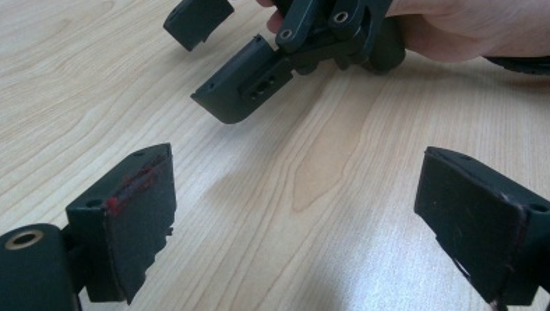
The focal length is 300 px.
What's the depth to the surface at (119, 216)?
about 0.066 m
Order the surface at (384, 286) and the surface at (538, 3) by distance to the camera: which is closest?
the surface at (384, 286)
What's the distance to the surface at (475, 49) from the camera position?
about 0.186 m
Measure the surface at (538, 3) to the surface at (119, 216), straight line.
about 0.223 m
